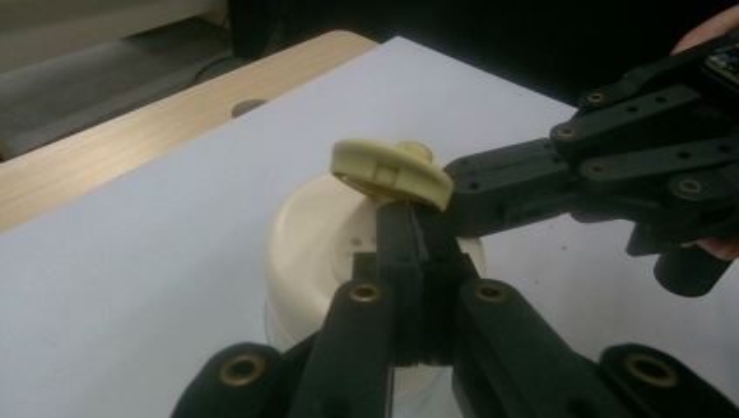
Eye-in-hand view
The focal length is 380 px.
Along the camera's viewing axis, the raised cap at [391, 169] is 3.6 inches out.
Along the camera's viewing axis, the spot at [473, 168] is 4.5 inches out.
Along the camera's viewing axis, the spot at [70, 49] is 46.4 inches out.
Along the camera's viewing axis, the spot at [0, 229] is 10.6 inches out.
